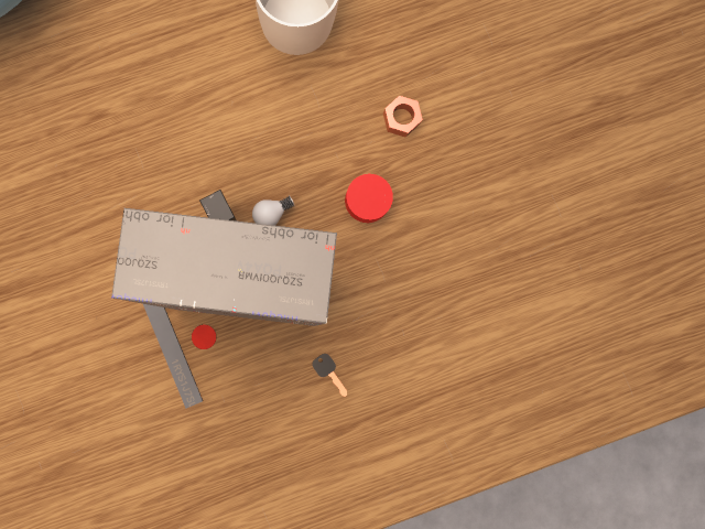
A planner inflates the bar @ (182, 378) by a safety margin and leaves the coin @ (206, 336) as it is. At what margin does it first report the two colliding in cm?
approx. 1.2 cm
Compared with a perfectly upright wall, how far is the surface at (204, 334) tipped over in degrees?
approx. 90°
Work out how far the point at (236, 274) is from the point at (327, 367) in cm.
approx. 27.0 cm
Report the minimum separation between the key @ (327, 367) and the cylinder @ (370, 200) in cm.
approx. 13.0 cm
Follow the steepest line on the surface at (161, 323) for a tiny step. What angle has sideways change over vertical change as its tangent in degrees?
approx. 90°
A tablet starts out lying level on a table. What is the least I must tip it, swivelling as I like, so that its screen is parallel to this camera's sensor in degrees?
approx. 7°
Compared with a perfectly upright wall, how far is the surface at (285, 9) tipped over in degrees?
approx. 90°
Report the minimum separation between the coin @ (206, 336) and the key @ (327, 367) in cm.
approx. 9.3 cm
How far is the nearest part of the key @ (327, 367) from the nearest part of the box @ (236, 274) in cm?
approx. 2.7 cm
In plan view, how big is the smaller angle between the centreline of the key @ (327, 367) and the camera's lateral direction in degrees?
approx. 54°
